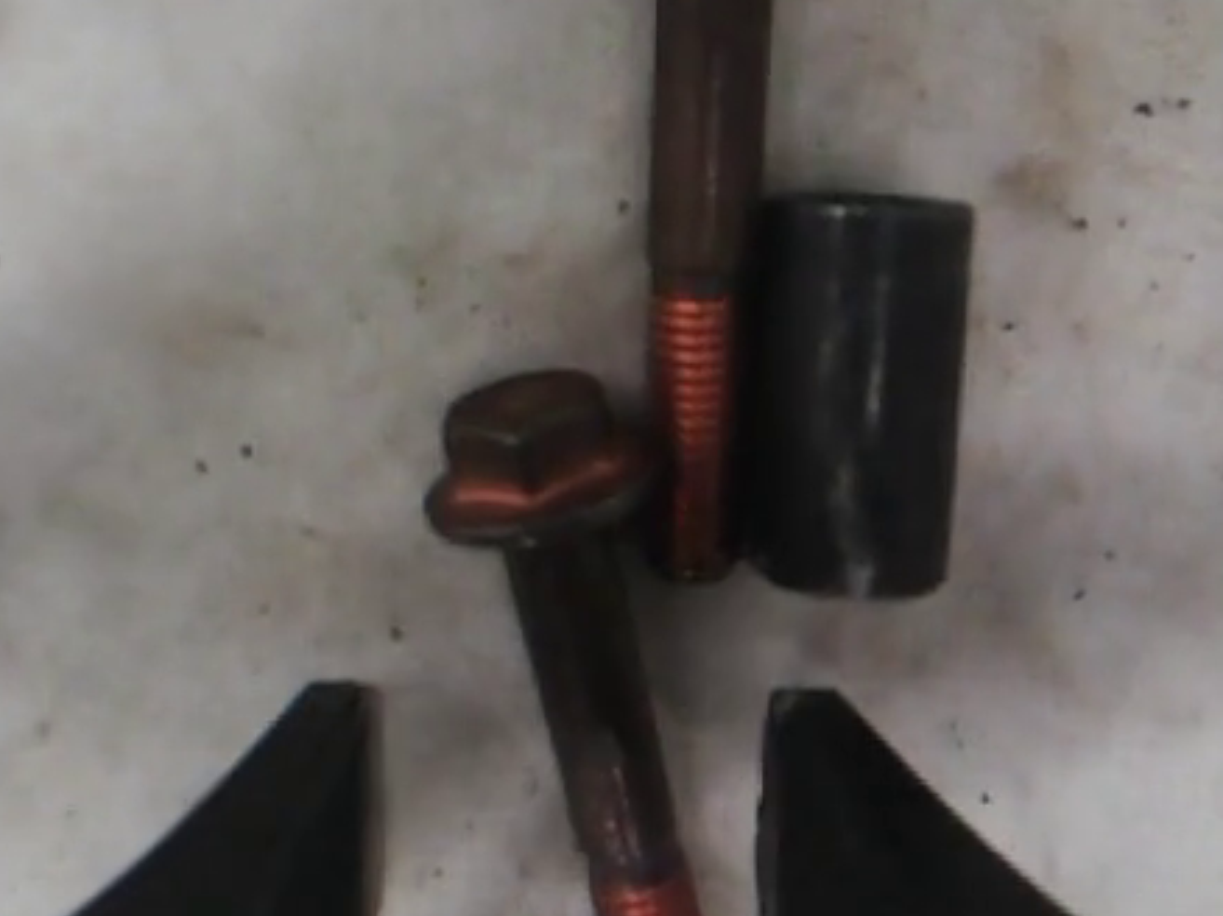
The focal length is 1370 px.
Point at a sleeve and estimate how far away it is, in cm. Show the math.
Position in the image: (858, 397)
Opposite edges: (835, 593), (864, 194)
Apparent span = sqrt((864 - 835)^2 + (593 - 194)^2) = 400 px
Physical span ≈ 3.4 cm
Depth = focal length * physical span / apparent span = 1370 * 3.4 / 400 = 11.6 cm
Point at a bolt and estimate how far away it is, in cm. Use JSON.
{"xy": [601, 758], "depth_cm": 12.5}
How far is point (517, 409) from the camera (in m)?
0.115
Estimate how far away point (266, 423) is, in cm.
12.2
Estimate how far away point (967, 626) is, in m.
0.138
